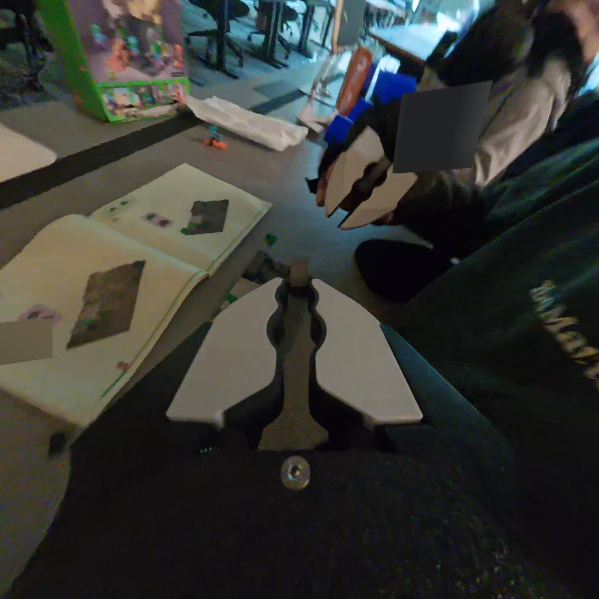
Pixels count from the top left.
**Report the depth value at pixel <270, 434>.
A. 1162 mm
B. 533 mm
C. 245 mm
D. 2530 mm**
C

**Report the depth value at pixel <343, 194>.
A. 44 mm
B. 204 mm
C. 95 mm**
B

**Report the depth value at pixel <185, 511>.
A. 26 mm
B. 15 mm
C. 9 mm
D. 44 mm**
D

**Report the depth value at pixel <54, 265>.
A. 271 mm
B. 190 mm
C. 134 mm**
A

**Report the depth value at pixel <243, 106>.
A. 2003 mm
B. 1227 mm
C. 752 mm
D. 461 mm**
C

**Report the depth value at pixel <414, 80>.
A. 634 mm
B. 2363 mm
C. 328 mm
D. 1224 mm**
D

